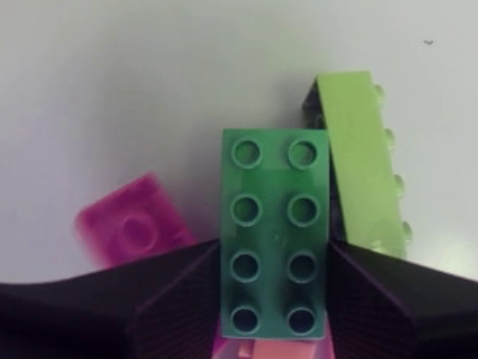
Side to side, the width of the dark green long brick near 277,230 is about 32 millimeters.
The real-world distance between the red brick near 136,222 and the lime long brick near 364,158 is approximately 81 millimeters.
